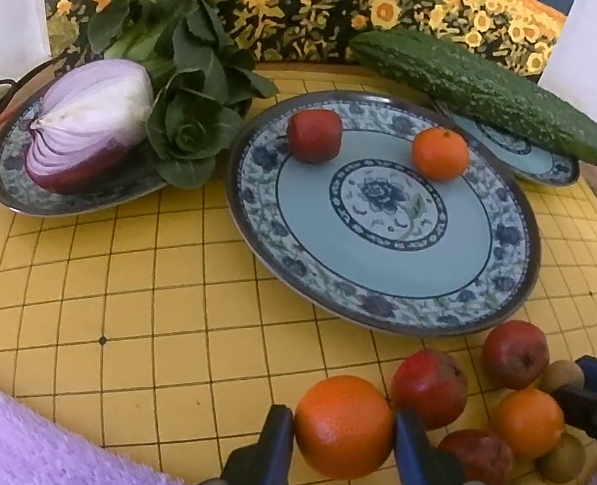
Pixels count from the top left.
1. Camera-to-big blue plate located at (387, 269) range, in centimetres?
17.5
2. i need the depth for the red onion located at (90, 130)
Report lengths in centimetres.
15.4
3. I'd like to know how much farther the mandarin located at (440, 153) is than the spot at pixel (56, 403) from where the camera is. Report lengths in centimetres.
7.9
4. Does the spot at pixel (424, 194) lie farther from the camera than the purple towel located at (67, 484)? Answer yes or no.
yes
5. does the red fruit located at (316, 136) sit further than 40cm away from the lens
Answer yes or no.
no
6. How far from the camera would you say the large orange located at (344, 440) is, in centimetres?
9.8
